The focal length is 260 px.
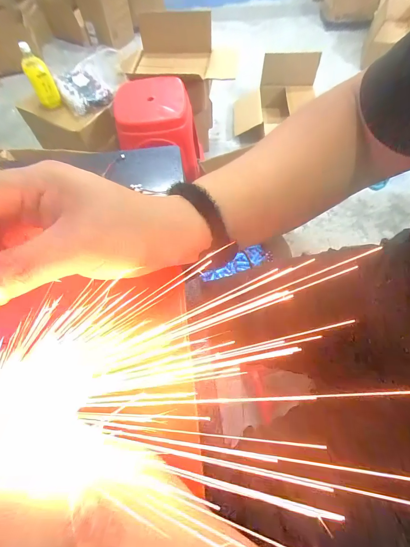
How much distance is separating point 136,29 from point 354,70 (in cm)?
154.0

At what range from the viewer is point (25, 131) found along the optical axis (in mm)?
1529

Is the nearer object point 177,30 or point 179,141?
point 179,141

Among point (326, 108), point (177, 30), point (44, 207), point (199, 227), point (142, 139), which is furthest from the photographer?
point (177, 30)

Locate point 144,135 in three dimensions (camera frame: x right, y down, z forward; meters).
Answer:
(-0.216, -0.492, 0.940)

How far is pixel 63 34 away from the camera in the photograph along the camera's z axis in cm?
189.9

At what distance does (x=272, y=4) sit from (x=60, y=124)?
1889 mm

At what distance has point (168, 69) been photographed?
1.204 meters

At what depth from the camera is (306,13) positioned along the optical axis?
6.665ft

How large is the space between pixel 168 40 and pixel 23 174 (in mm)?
1412

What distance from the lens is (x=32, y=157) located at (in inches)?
33.66

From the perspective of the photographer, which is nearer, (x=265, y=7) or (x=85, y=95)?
(x=85, y=95)

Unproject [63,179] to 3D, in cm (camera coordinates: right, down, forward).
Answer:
(-7.4, -4.9, 13.9)

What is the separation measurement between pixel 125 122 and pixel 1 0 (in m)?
1.617

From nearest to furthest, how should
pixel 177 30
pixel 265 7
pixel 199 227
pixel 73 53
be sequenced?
pixel 199 227 → pixel 177 30 → pixel 73 53 → pixel 265 7

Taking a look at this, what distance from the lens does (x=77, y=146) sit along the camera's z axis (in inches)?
42.58

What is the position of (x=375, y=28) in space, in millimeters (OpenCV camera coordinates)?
(1074, -1547, 1668)

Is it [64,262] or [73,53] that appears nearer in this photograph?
[64,262]

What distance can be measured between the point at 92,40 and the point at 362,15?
1903mm

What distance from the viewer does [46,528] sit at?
93mm

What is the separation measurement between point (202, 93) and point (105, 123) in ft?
1.429

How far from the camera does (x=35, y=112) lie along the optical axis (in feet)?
3.326

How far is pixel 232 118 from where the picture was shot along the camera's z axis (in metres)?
1.424
